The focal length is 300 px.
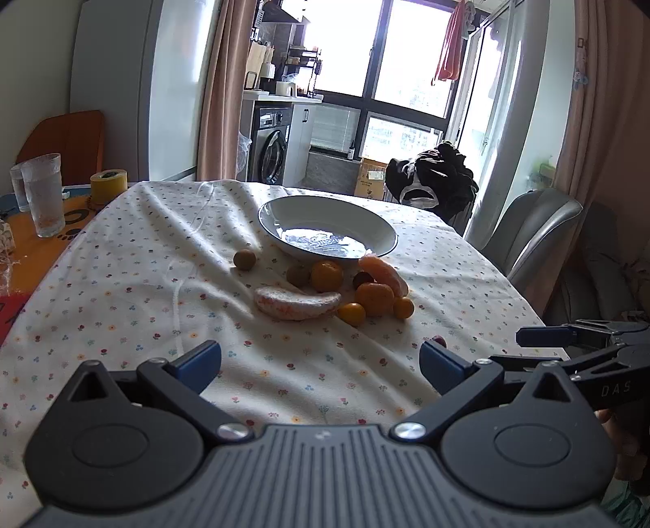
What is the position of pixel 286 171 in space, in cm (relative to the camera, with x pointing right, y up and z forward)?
(-29.4, 82.0, 238.4)

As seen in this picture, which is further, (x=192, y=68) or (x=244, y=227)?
(x=192, y=68)

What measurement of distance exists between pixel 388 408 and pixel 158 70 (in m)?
1.13

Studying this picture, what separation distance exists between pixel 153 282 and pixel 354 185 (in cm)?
272.7

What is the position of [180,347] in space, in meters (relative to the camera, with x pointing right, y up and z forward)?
(-0.128, -0.069, 0.246)

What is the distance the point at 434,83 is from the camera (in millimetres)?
1987

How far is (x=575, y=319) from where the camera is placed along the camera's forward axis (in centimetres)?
98.1

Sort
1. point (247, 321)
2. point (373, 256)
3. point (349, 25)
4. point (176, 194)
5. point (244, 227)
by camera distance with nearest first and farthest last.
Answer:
1. point (247, 321)
2. point (373, 256)
3. point (244, 227)
4. point (176, 194)
5. point (349, 25)

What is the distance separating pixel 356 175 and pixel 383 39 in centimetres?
141.2

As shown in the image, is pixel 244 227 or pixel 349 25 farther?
pixel 349 25

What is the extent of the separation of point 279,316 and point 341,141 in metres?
2.87

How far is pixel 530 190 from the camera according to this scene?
1.19 meters

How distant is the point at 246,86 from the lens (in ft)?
5.06

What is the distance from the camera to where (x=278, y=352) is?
0.877ft

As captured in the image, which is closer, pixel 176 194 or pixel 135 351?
pixel 135 351

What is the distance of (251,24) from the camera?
1.01 metres

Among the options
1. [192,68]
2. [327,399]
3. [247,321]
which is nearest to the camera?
[327,399]

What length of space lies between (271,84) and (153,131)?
50.69 inches

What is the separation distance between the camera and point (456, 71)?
1.66 metres

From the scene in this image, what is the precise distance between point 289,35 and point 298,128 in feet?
3.60

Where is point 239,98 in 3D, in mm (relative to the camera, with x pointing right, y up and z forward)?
(-385, 800, 1203)

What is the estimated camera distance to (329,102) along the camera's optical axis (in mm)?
2644

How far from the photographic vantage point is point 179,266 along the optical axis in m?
0.34
